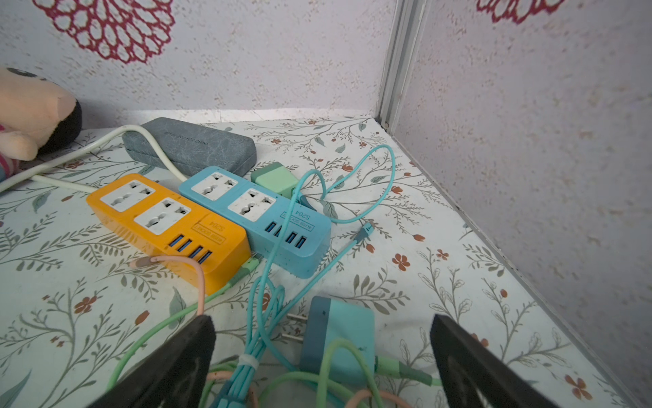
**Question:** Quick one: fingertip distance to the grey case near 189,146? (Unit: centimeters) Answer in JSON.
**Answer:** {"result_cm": 28.4}

